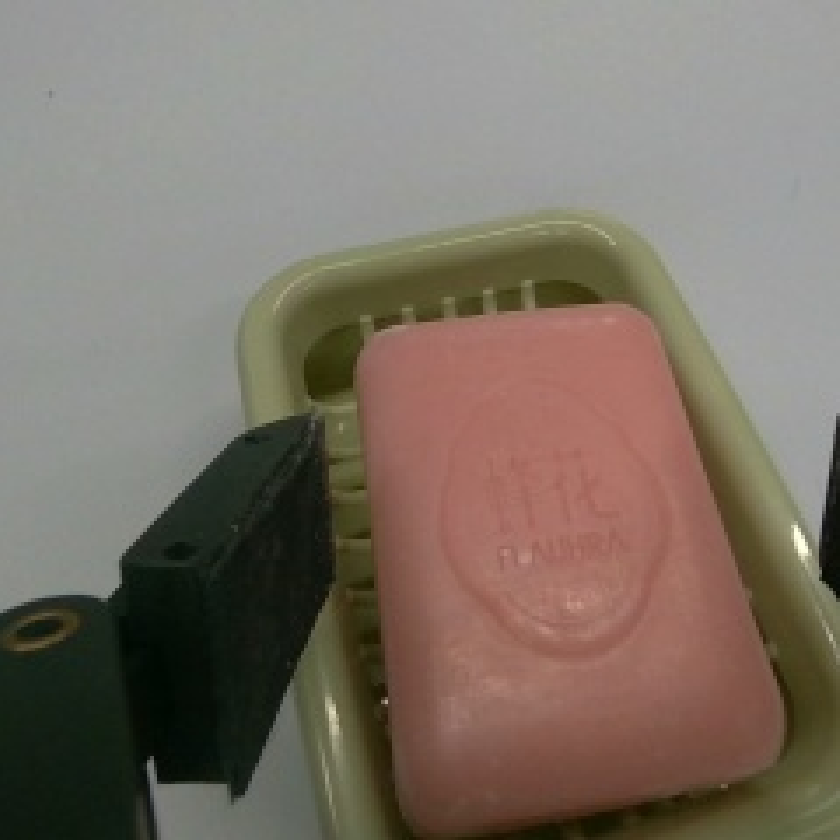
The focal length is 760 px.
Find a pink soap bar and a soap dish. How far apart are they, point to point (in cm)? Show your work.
Pink soap bar: pixel (586, 691), depth ≈ 9.8 cm
Soap dish: pixel (561, 257), depth ≈ 15.7 cm
Difference in the image plane ≈ 6.9 cm
Depth difference = 15.7 - 9.8 = 5.9 cm
Straight-line distance = √(difference in the image plane² + depth difference²) = √(6.9² + 5.9²) = 9.1 cm
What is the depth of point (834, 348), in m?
0.180
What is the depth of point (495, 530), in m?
0.107
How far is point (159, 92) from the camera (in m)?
0.217
